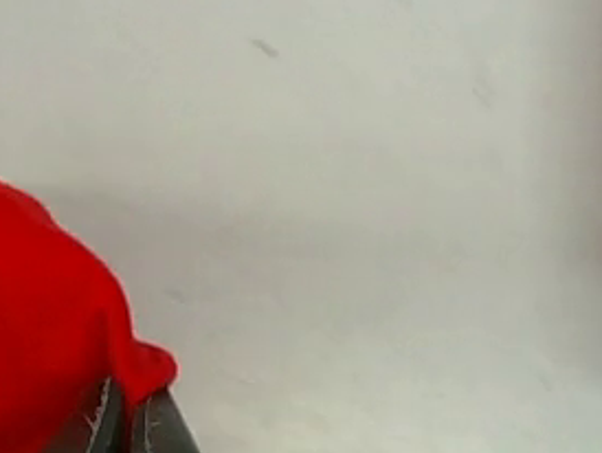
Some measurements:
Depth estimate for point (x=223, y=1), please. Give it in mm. Around 477 mm
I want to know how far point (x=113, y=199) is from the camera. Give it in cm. Around 43.9 cm
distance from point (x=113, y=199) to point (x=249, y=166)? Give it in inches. Around 2.8 in
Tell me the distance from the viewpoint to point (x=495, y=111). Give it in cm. Around 45.3 cm
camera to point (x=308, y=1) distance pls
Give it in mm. Around 476 mm
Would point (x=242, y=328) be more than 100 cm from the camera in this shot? Nope
